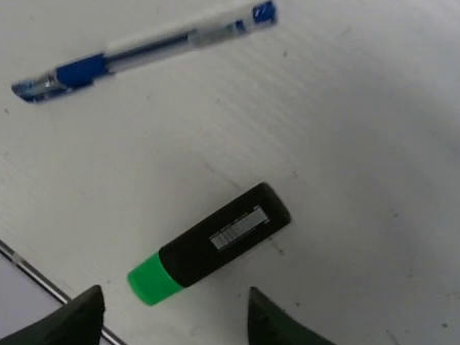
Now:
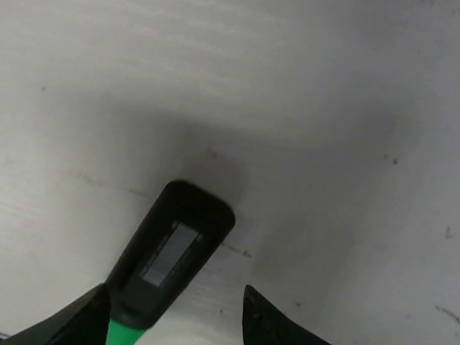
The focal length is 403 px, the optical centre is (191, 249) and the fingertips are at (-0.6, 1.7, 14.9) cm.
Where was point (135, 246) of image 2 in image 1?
[211, 219]
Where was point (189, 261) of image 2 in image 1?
[250, 236]
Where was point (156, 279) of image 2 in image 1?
[219, 243]
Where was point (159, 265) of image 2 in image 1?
[228, 233]
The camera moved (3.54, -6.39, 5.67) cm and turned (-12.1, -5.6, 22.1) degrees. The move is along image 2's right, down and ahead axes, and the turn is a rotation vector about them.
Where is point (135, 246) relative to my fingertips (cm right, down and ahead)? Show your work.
Same point in image 1: (211, 219)
Lens distortion: small
Corrected for the turn = (211, 219) rotated by (12.1, 5.6, -22.1) degrees = (221, 119)
Shift in y = 119 - 246 = -127 px
Pixels from centre = 119 - 249 = -130 px
Depth = (focal length * move down - pixels from centre * move ahead) / shift = (403 * (-6.39) - (-130) * 5.67) / (-127) = (-2575.17 - (-737.1)) / (-127) = -1838.07 / (-127) = 14.5 cm
Right of the camera = (x - centre x) * depth / focal length = (135 - 191) * 14.5 / 403 = -2.0 cm
Down from the camera = (y - centre y) * depth / focal length = (246 - 249) * 14.5 / 403 = -0.1 cm
Offset = (right, down, depth) - fingertips = (-2.0, -0.1, 14.5) - (-0.6, 1.7, 14.9) = (-1.4, -1.8, -0.4) cm
Between the fingers? maybe
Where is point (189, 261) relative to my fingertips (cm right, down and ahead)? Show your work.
Same point in image 1: (250, 236)
Lens distortion: small
Corrected for the turn = (250, 236) rotated by (12.1, 5.6, -22.1) degrees = (266, 119)
Shift in y = 119 - 261 = -142 px
Pixels from centre = 119 - 249 = -130 px
Depth = (focal length * move down - pixels from centre * move ahead) / shift = (403 * (-6.39) - (-130) * 5.67) / (-142) = (-2575.17 - (-737.1)) / (-142) = -1838.07 / (-142) = 12.9 cm
Right of the camera = (x - centre x) * depth / focal length = (189 - 191) * 12.9 / 403 = -0.1 cm
Down from the camera = (y - centre y) * depth / focal length = (261 - 249) * 12.9 / 403 = 0.4 cm
Offset = (right, down, depth) - fingertips = (-0.1, 0.4, 12.9) - (-0.6, 1.7, 14.9) = (0.5, -1.3, -2.0) cm
Between the fingers? no
